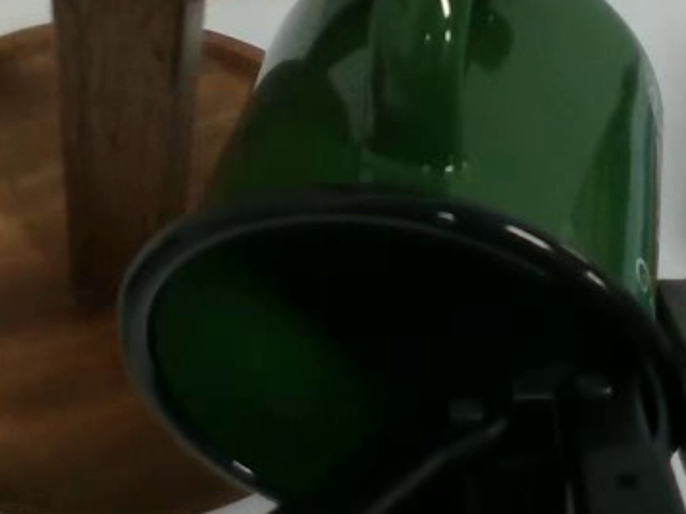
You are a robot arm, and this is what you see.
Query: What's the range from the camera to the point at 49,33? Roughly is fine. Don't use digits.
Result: three hundred sixty-three millimetres
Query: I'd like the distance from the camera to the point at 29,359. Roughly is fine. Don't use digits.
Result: three hundred eighteen millimetres
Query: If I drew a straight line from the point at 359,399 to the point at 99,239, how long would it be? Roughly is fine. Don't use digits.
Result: one hundred nine millimetres
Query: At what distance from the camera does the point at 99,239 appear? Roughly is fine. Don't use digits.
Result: three hundred two millimetres
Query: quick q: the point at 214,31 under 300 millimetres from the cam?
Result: no
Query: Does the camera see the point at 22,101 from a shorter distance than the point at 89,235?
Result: no
